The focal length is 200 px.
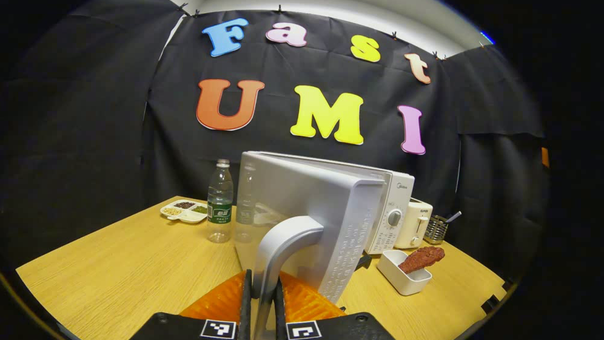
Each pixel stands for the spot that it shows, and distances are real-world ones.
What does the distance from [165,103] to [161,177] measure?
0.413 meters

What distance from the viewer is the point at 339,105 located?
35.84 inches

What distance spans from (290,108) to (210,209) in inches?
26.02

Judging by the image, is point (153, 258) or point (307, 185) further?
point (153, 258)

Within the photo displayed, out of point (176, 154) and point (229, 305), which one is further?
point (176, 154)

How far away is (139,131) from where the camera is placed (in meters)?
0.633

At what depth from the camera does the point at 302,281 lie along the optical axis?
124 millimetres

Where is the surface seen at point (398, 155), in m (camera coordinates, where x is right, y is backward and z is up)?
(0.504, -0.916, 0.096)

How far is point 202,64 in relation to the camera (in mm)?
764

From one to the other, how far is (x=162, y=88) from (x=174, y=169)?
18.79 inches

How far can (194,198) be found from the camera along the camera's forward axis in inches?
31.08

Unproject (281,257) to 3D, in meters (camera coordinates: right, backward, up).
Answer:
(-0.011, -0.104, -0.059)

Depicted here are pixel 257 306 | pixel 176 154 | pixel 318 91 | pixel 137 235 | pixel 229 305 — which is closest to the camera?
pixel 229 305

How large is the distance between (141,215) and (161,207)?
0.346 ft

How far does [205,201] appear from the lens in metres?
0.725

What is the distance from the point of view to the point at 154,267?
0.239 metres

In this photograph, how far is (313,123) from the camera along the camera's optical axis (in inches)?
35.11

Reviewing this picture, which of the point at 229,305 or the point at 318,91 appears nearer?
the point at 229,305

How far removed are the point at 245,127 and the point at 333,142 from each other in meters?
0.412

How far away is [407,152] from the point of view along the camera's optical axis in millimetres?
920

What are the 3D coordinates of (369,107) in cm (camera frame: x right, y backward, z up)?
(35.9, -92.7, 37.2)

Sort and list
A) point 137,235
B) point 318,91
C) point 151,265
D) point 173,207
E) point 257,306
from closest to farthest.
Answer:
point 257,306, point 151,265, point 137,235, point 173,207, point 318,91

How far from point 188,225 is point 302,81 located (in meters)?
0.882
